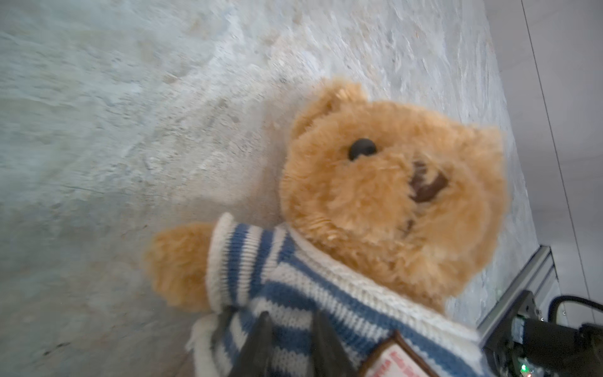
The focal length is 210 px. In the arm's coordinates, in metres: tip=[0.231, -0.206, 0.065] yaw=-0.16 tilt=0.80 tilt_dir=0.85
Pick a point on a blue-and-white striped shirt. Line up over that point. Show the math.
Blue-and-white striped shirt: pixel (294, 286)
Spot straight below the gripper: (288, 322)
Offset right in the image ~ -0.001 m
Offset up in the image ~ 0.015 m
Image right, in the arm's axes = (cos(yaw), sin(yaw)) = (cos(-0.16), sin(-0.16)) = (0.987, -0.159)
Image up, in the arm's axes = (-sin(yaw), cos(yaw)) = (0.159, 0.987)
Move = offset right * image right + offset up * image up = -0.001 * (0.987, -0.159) + 0.015 * (0.159, 0.987) = (0.001, 0.015) m
New position = tip + move = (0.231, -0.206) + (0.001, 0.015) = (0.232, -0.191) m
Length of the move = sqrt(0.001**2 + 0.015**2) = 0.015 m
Lined up already (within 0.02 m)? 0.015 < 0.02, so yes
